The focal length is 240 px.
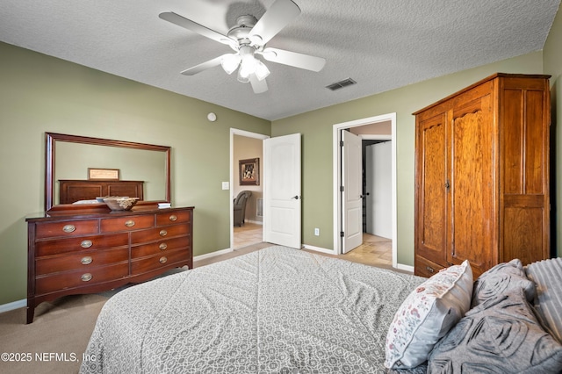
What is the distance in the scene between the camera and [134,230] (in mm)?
2533

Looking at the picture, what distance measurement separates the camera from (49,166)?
2414 mm

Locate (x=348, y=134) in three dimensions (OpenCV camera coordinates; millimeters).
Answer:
(1115, -867, 3951)

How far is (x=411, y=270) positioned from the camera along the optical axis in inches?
125

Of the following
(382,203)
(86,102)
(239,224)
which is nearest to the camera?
(86,102)

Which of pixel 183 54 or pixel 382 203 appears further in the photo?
pixel 382 203

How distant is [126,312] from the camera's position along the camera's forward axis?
1.12m

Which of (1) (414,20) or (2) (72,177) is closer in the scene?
(1) (414,20)

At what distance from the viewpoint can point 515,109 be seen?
5.57ft

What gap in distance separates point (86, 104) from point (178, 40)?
1387mm

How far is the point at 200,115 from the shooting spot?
365 centimetres

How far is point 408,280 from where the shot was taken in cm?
144

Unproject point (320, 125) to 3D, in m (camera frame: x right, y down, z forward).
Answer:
(0.67, -1.06, 4.08)

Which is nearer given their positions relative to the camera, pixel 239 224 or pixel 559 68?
pixel 559 68

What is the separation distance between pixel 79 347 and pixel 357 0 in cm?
319

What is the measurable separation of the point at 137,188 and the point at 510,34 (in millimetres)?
4131

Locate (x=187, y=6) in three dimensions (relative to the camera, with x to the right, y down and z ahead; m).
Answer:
(-0.66, -1.28, 1.68)

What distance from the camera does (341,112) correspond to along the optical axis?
3826mm

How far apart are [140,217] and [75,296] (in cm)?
100

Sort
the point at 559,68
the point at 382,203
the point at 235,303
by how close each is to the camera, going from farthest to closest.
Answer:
the point at 382,203 → the point at 559,68 → the point at 235,303

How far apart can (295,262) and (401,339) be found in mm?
1046

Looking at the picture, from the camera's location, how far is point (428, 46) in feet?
7.38

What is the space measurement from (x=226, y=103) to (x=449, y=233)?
336 centimetres
